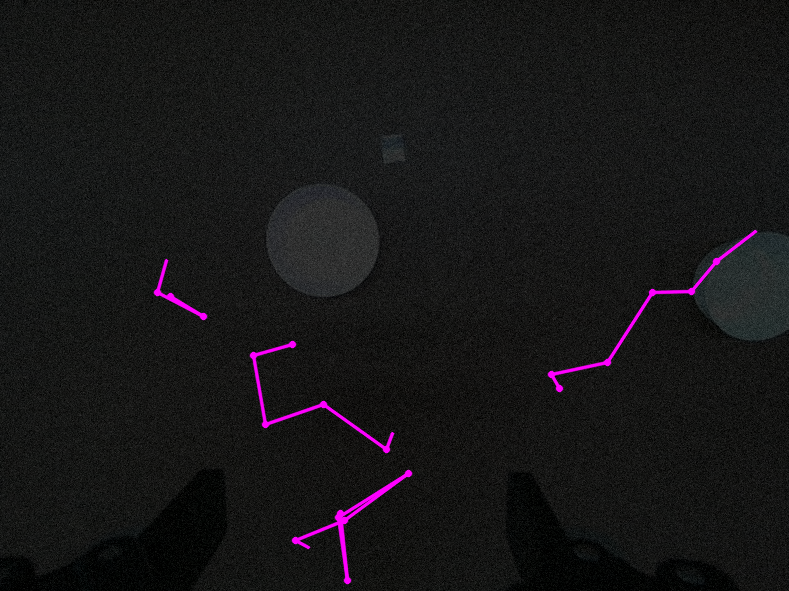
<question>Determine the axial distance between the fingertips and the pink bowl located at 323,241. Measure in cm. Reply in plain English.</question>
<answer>Only counting the approach direction, the pink bowl located at 323,241 is forward of the fingertip plane by 39.1 centimetres.</answer>
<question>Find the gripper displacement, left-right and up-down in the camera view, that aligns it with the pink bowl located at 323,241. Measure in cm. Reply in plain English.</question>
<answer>The lateral and vertical move bringing the gripper in line with the pink bowl located at 323,241 is 7.6 centimetres left and 9.6 centimetres up.</answer>
